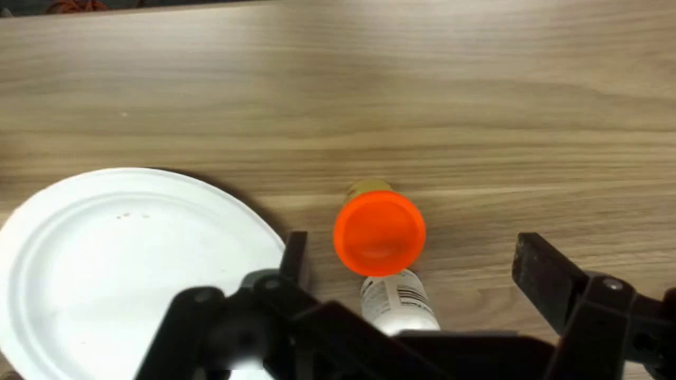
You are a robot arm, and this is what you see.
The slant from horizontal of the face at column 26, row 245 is 9°.
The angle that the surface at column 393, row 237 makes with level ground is 4°.
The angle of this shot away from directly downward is 18°.
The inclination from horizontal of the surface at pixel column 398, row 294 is 89°.
